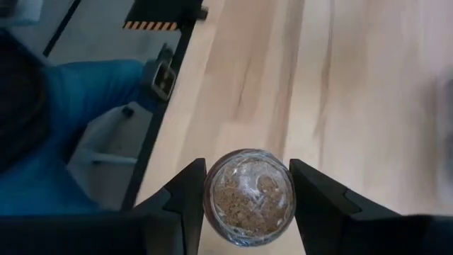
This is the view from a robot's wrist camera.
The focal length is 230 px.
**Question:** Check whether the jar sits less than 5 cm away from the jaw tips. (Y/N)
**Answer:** Y

